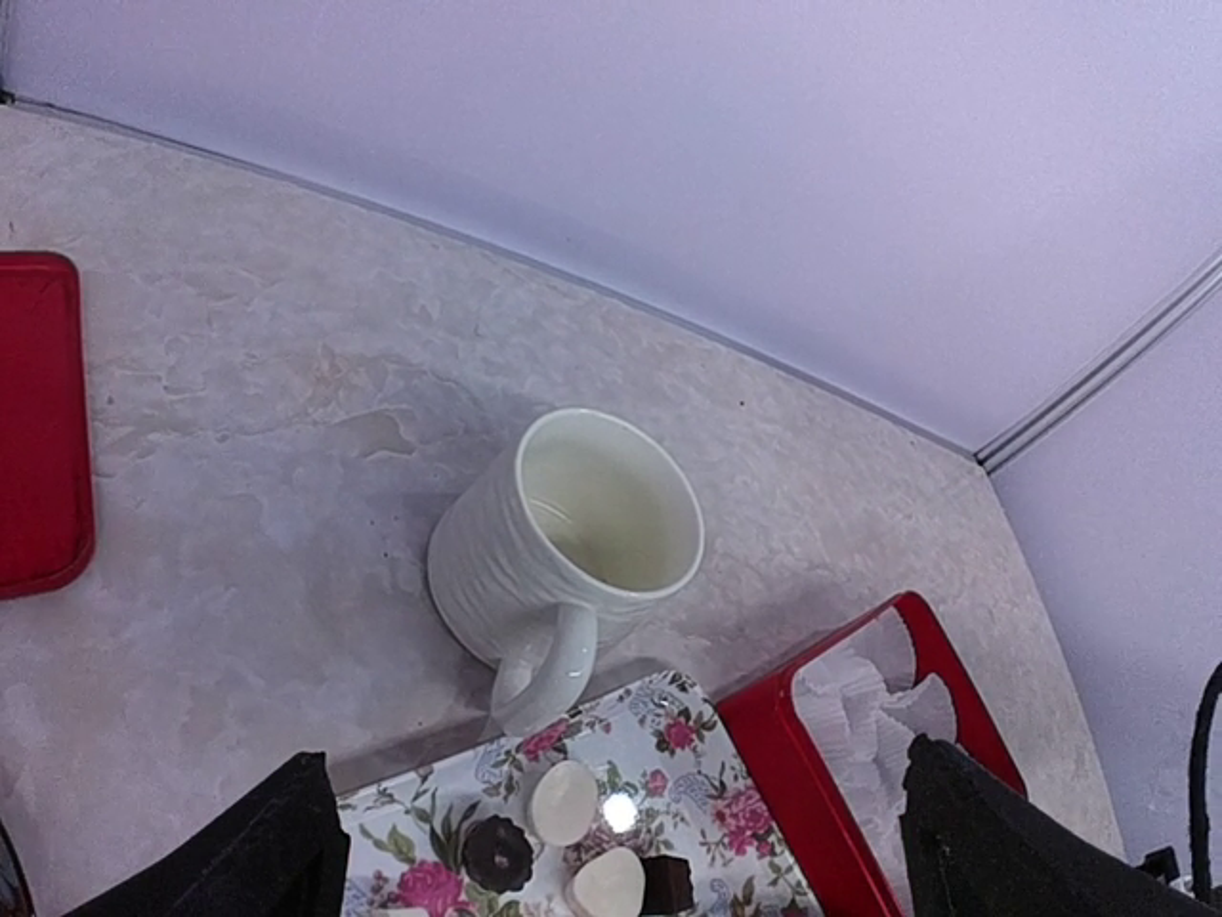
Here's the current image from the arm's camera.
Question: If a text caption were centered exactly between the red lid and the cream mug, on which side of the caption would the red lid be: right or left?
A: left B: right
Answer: A

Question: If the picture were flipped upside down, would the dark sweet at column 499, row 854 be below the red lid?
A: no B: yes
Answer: A

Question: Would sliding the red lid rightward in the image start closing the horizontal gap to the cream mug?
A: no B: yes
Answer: B

